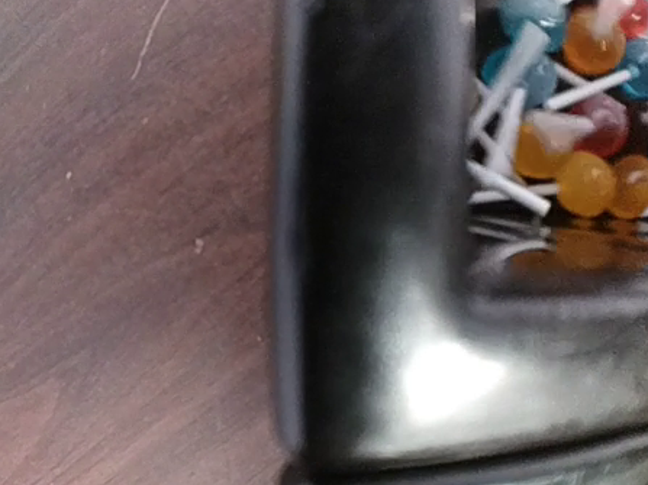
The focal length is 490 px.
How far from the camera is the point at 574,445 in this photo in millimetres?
33

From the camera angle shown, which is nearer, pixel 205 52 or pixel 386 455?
pixel 386 455

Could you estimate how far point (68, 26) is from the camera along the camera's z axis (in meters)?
0.14

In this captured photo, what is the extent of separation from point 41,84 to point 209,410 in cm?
12.3

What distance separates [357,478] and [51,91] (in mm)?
156

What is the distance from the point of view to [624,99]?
101mm

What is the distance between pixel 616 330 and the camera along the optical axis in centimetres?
3.3

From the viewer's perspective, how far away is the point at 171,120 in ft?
0.46

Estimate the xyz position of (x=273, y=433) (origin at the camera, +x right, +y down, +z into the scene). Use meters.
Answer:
(-0.017, 0.064, 0.155)

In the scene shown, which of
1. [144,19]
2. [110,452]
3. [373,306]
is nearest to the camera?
[373,306]

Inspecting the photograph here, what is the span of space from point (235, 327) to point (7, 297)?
85mm

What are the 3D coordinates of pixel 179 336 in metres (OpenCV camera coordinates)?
(-0.047, 0.030, 0.150)

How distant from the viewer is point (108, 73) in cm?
13.8

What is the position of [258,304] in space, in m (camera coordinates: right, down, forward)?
(-0.020, 0.019, 0.149)

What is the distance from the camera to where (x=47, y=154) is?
0.14 metres

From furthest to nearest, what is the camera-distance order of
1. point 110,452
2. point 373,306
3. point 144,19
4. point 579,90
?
point 110,452 → point 144,19 → point 579,90 → point 373,306

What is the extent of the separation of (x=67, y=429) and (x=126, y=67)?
12.9 centimetres

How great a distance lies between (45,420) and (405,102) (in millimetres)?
183

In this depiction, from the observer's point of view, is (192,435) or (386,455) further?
(192,435)

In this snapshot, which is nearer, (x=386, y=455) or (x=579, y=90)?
(x=386, y=455)

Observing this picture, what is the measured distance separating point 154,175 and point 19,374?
0.300ft

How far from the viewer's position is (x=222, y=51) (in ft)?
0.45

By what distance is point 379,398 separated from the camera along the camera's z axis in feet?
0.10
